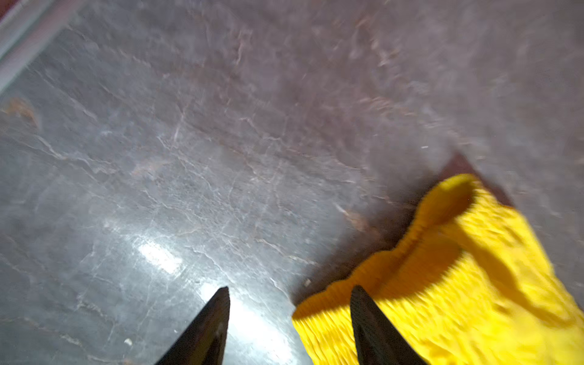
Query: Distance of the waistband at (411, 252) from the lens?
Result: about 16.2 centimetres
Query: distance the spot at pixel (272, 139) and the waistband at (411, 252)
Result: about 13.7 centimetres
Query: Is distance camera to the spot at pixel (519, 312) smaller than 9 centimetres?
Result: no
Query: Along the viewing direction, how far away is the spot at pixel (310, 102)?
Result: about 15.7 centimetres
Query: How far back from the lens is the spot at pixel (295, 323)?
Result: about 15.6 centimetres
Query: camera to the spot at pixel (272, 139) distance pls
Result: about 15.6 centimetres
